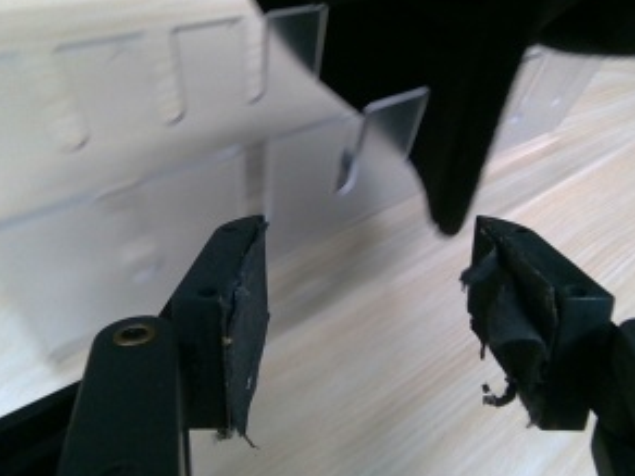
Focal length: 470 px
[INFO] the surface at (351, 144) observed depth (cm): 16
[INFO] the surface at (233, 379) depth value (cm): 8
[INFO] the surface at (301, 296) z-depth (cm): 19
